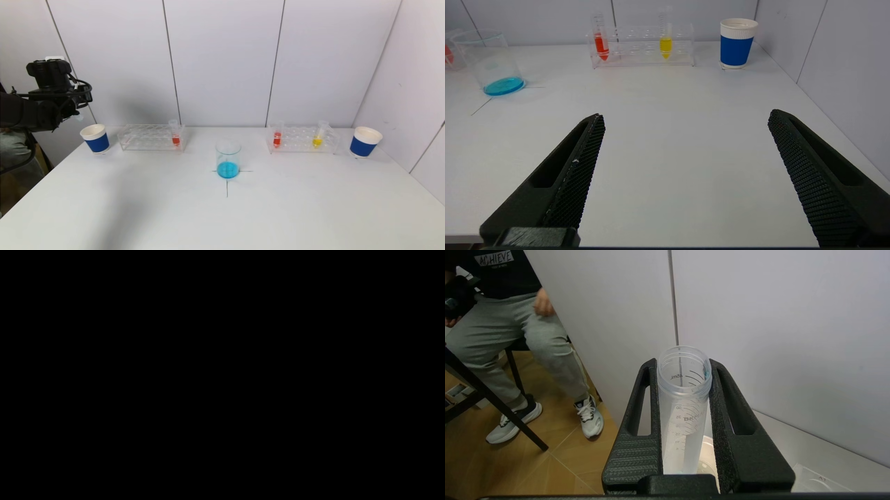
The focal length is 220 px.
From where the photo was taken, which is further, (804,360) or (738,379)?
(738,379)

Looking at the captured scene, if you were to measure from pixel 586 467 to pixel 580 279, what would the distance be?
0.981 meters

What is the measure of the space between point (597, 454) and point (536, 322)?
0.707 meters

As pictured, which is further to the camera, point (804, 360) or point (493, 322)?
point (493, 322)

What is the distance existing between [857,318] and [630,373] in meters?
0.491

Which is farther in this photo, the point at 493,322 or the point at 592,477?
the point at 592,477

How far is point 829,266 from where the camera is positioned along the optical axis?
20.0 centimetres

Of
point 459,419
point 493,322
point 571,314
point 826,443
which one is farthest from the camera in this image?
point 459,419

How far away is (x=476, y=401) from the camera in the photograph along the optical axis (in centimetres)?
85.5

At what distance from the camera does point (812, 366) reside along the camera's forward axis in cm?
27.7

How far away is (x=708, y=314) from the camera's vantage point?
32.0 cm

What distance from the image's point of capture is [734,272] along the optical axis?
0.256 metres

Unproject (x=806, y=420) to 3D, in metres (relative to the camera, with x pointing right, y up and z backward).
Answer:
(0.216, -0.073, -0.341)

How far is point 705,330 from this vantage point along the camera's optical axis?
0.345 m

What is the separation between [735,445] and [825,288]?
0.720 feet

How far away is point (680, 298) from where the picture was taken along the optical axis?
331mm

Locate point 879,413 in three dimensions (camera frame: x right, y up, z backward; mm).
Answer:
(256, -48, -265)

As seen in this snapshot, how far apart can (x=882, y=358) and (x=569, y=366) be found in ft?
3.386

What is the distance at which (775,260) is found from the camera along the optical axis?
22.3cm

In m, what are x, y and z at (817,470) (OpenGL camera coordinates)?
(0.214, -0.136, -0.312)

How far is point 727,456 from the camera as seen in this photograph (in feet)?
0.252

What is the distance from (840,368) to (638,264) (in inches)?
11.85

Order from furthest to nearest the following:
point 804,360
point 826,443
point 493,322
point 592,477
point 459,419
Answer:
point 459,419 → point 592,477 → point 493,322 → point 826,443 → point 804,360
